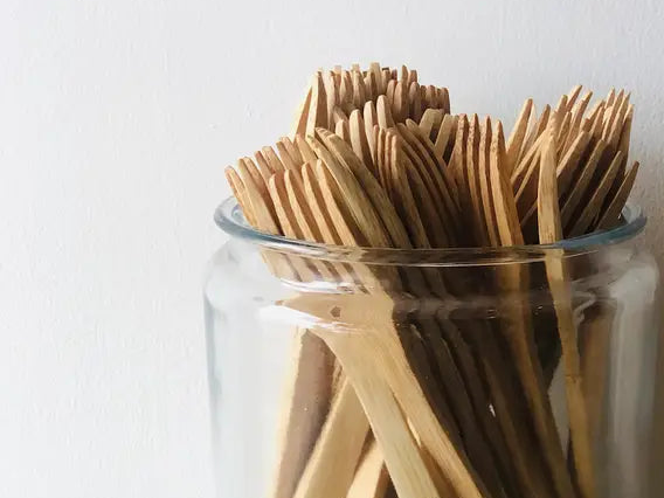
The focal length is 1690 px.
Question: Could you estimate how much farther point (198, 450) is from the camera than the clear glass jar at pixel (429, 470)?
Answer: 12.4 cm.

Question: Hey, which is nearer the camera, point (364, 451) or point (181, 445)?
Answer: Point (364, 451).

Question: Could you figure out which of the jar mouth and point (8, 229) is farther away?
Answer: Point (8, 229).

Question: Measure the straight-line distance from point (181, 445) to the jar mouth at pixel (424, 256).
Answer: 17.0 cm.

